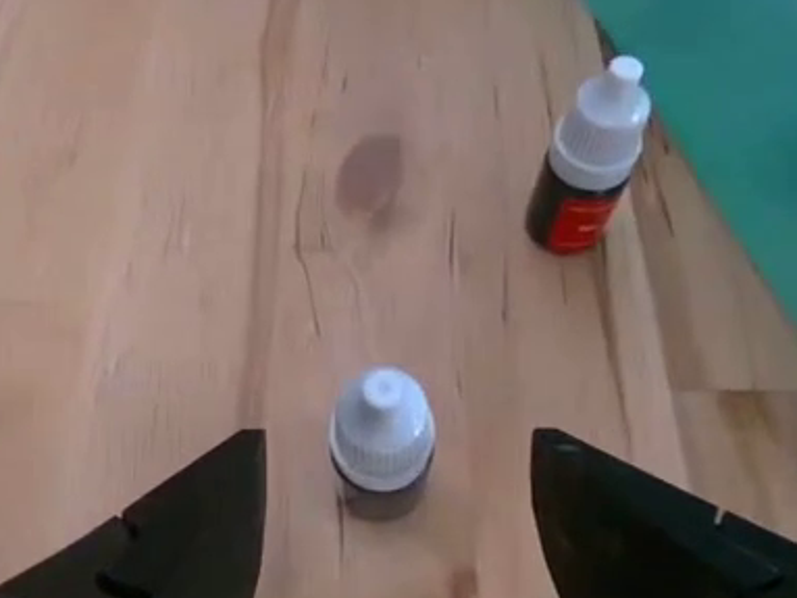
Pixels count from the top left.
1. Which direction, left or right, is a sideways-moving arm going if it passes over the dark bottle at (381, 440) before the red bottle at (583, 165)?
right
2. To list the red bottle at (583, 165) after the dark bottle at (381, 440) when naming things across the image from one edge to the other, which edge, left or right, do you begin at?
left
